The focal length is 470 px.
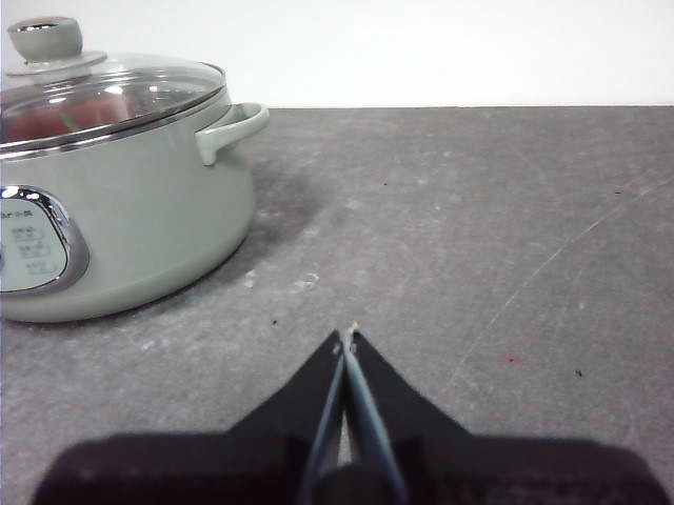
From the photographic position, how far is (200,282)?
0.385 m

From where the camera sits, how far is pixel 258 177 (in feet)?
1.851

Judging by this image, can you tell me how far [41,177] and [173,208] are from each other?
77mm

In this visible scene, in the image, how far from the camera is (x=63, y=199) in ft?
0.930

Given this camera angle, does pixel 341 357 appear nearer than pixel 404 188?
Yes

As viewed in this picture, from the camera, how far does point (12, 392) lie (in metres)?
0.298

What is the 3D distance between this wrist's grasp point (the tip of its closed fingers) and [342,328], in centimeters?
19.2

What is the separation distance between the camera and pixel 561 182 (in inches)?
18.93

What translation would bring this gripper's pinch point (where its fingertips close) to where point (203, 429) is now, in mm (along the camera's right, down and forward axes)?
(-78, 73, 129)

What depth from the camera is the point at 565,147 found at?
0.556m

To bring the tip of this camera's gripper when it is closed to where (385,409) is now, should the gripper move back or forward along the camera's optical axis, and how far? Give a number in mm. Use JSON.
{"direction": "back", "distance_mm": 47}

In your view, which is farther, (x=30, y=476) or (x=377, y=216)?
(x=377, y=216)

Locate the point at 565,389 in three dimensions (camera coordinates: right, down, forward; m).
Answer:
(0.122, 0.077, 0.266)

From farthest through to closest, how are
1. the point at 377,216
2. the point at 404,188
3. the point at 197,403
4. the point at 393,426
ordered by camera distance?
the point at 404,188 > the point at 377,216 > the point at 197,403 > the point at 393,426

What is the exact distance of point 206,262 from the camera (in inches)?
14.20

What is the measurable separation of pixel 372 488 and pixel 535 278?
29.7cm

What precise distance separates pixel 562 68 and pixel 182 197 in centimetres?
58.0

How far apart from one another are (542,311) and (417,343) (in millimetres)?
89

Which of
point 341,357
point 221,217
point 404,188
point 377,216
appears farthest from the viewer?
point 404,188

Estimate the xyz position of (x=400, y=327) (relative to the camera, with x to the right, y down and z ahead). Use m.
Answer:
(0.037, 0.052, 0.320)

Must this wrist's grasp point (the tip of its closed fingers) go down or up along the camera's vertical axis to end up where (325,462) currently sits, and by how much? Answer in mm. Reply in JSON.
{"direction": "down", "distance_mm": 19}

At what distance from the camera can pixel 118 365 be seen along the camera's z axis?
1.021ft

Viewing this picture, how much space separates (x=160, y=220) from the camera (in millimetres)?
320

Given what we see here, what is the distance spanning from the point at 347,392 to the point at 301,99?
0.747m

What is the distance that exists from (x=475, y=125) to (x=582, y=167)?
18.1cm

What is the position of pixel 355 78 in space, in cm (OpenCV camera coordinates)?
(1.6, -27.5, 75.6)

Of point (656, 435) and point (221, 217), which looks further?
point (221, 217)
